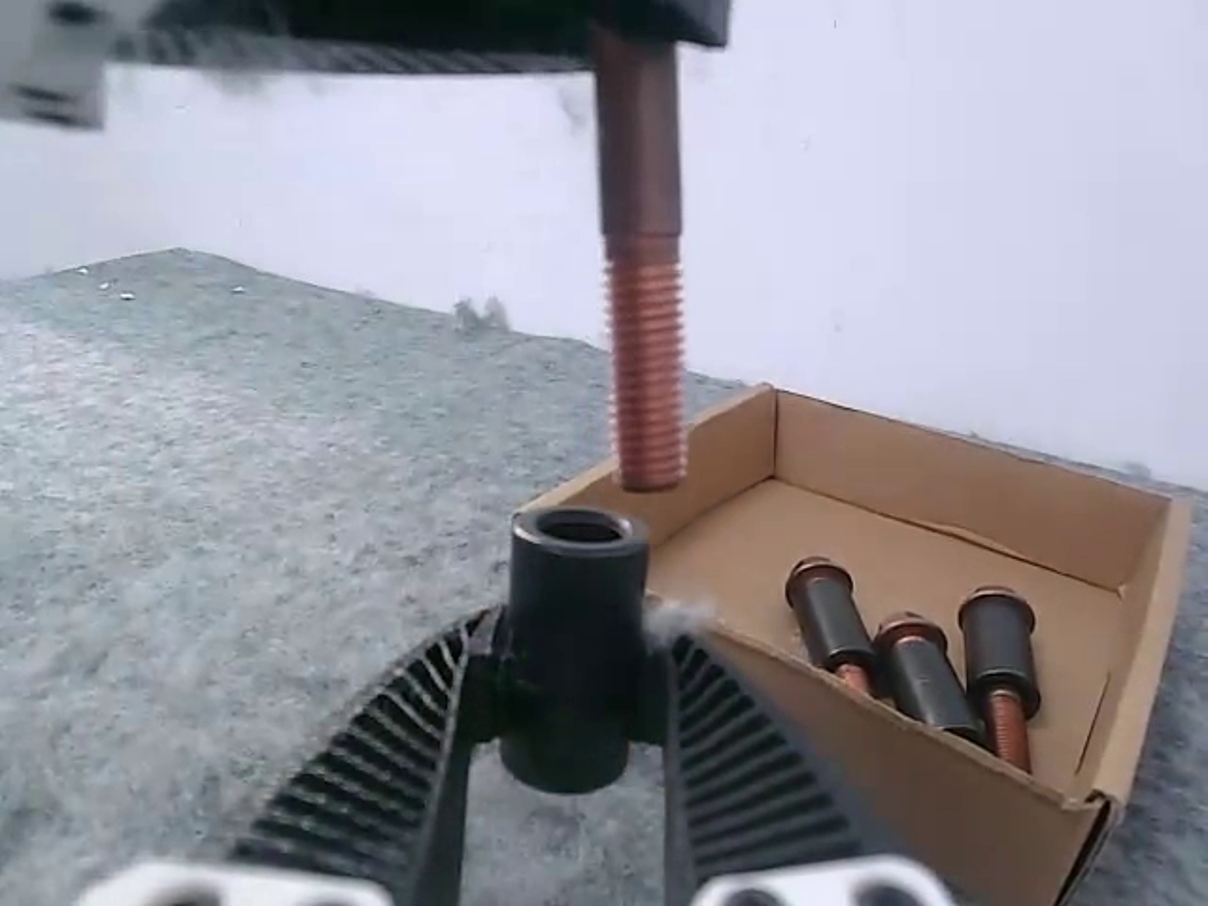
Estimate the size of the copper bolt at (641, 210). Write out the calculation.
Actual size ≈ 4.9 cm
Opposite edges: (634, 40), (655, 489)
Apparent size = √((655 − 634)² + (489 − 40)²) = 449 px
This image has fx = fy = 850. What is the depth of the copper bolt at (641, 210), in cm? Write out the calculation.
Distance from the camera = focal length × actual size ÷ apparent size = 850 × 4.9 ÷ 449 = 9.3 cm
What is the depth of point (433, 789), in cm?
8.8
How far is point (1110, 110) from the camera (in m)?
0.343
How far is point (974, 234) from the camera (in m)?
0.384
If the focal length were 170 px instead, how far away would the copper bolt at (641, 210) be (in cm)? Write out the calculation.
Distance from the camera = focal length × actual size ÷ apparent size = 170 × 4.9 ÷ 449 = 1.9 cm
